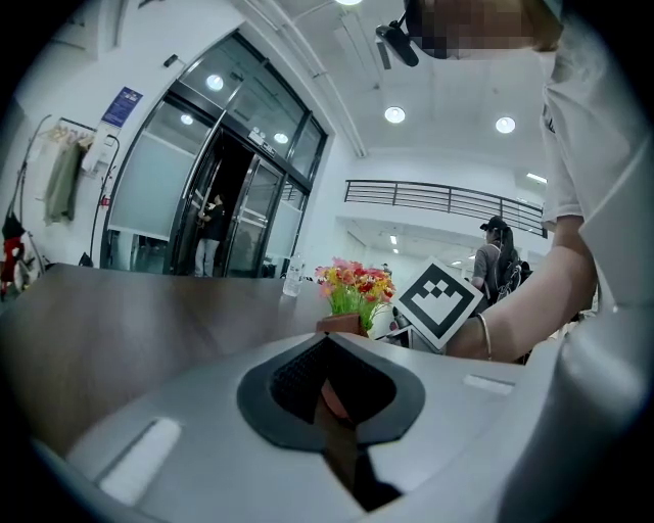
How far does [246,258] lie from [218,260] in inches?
20.68

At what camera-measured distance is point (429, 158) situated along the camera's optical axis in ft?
11.783

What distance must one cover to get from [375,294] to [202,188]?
2636 mm

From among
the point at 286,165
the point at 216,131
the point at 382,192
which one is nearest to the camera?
the point at 216,131

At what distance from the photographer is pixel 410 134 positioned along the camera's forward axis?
3.371 meters

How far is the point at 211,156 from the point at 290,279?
2.480 m

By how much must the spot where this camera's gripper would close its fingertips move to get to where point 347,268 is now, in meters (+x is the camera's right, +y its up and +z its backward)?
(0.028, 0.033, -0.152)

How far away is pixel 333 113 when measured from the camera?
322.6 centimetres

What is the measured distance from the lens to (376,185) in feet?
13.904

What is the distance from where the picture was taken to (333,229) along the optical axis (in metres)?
4.568

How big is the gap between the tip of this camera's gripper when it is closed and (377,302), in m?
0.187

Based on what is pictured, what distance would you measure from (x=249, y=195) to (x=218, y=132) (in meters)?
1.161

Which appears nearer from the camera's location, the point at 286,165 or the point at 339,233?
the point at 286,165

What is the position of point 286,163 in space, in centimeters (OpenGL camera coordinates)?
(-82.6, 190.8, -284.3)

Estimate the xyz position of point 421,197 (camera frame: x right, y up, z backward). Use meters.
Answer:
(2.548, 1.588, -3.627)

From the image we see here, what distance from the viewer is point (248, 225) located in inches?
101.51

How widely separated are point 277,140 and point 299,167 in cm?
85.9

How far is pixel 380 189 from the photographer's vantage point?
417.5cm

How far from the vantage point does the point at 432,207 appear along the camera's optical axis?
347.5 cm

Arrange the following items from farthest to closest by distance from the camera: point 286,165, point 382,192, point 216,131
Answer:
point 382,192 → point 286,165 → point 216,131

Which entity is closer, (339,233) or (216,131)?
(216,131)

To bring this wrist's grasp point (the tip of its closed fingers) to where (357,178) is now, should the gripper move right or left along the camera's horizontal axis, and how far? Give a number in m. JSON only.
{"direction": "right", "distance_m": 0.953}

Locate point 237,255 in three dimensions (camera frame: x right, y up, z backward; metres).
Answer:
(-1.580, 0.010, -2.510)

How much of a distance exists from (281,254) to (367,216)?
2556 mm

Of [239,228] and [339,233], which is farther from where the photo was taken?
[339,233]

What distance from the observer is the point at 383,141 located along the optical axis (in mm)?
3980

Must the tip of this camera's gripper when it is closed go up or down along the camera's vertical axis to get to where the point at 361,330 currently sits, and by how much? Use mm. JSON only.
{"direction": "down", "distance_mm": 50}
